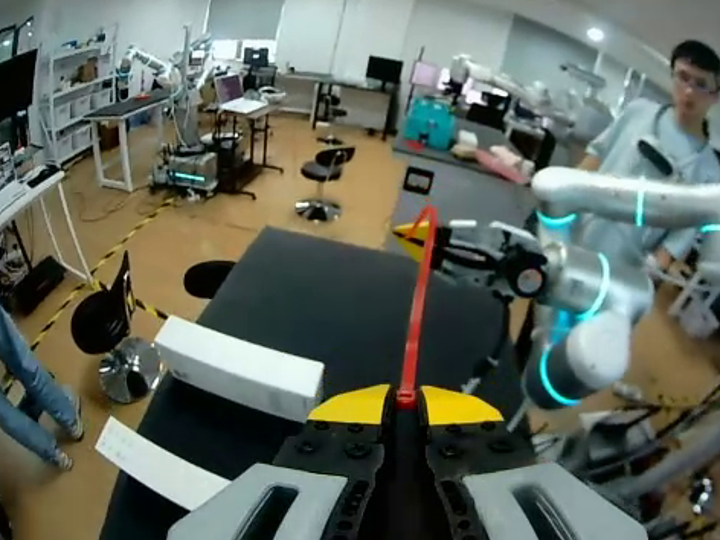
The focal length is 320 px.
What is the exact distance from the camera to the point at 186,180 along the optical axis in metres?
2.377

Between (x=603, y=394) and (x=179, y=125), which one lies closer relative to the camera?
(x=603, y=394)

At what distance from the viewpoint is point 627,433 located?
862 mm

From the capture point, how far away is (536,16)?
2986 millimetres

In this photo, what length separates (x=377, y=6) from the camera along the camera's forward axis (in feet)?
11.800

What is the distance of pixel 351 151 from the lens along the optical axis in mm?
2118

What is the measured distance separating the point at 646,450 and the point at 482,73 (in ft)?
6.534

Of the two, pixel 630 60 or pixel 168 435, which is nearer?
pixel 168 435

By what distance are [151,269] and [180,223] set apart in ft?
1.730

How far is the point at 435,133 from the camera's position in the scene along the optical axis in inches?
69.82

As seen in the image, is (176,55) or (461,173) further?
(176,55)

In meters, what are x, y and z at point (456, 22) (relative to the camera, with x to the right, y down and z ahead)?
(1.275, -3.642, 3.562)

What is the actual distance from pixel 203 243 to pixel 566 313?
2187 millimetres

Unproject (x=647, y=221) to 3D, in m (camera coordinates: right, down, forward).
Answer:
(0.539, -0.084, 0.428)

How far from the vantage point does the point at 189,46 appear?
211.7 centimetres

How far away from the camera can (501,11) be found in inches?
129.60

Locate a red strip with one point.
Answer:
(415, 315)

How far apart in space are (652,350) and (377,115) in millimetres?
4522
